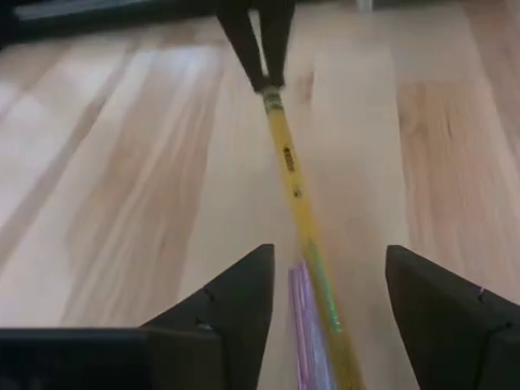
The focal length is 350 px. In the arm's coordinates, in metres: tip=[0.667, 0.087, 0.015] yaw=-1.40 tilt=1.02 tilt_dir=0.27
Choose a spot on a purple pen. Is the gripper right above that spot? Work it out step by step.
Purple pen: at (302, 298)
Where the gripper would land: (336, 283)
Offset right in the image ≈ -0.013 m
Offset up in the image ≈ -0.005 m
Image right, in the arm's axes = (cos(yaw), sin(yaw)) = (cos(-1.40), sin(-1.40)) = (0.170, -0.985)
Image up, in the arm's axes = (-sin(yaw), cos(yaw)) = (0.985, 0.170)
Move = offset right · image right + offset up · image up = -0.013 · (0.170, -0.985) + (-0.005) · (0.985, 0.170) = (-0.007, 0.012) m
New position = tip + move = (0.667, 0.087) + (-0.007, 0.012) = (0.660, 0.099) m
Distance to move = √((-0.007)² + 0.012²) = 0.014 m
Lined up (within 0.02 m)? 0.014 < 0.02, so yes
